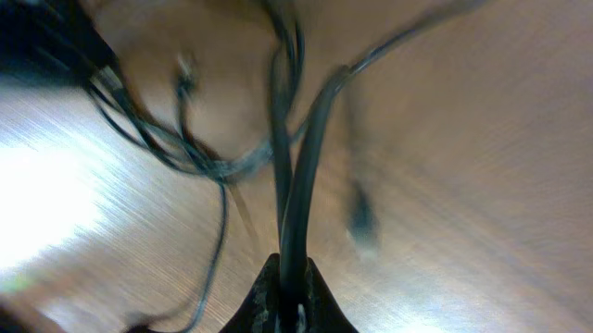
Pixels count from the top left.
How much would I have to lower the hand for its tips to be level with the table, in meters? 0.161 m
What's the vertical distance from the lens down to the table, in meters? 0.252 m
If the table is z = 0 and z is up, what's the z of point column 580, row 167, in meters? 0.000 m
